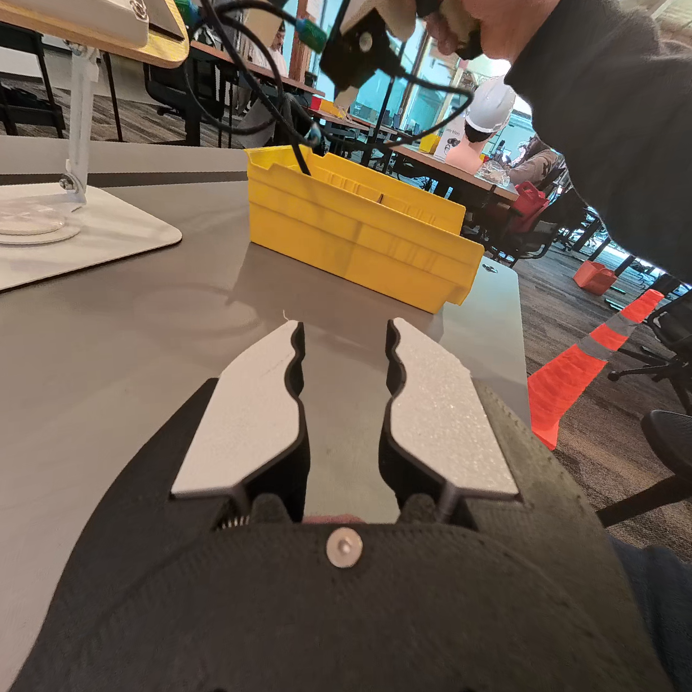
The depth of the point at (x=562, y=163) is 218 centimetres.
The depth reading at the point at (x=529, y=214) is 209 centimetres.
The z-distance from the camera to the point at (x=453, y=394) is 9 centimetres.
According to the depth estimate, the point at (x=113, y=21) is 21 centimetres from the camera.
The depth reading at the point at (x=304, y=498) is 17 centimetres.
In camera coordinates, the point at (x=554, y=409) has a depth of 126 centimetres.
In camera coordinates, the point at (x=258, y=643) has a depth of 4 centimetres.
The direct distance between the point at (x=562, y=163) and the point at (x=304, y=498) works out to 298 centimetres.
